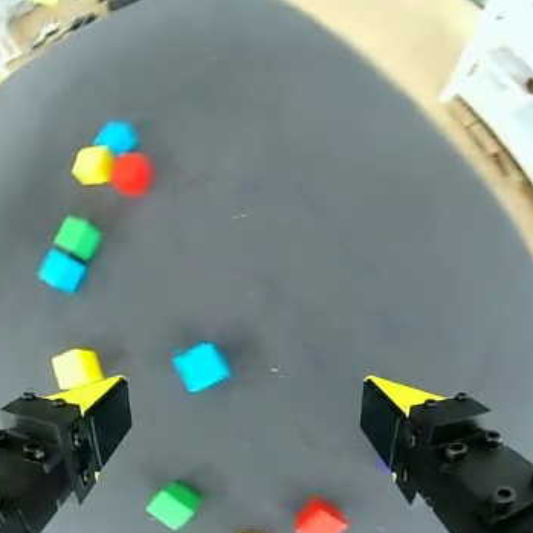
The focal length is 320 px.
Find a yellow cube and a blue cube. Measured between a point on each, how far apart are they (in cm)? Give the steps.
Yellow cube: at (75, 367), depth ≈ 24.3 cm
Blue cube: at (200, 365), depth ≈ 24.3 cm
Offset across the image ≈ 11.6 cm
Depth offset = 24.3 − 24.3 = 0.0 cm
Distance = √(offset across the image² + depth offset²) = √(11.6² + 0.0²) = 11.6 cm
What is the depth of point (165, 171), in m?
0.328
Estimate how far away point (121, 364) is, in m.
0.273
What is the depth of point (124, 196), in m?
0.323
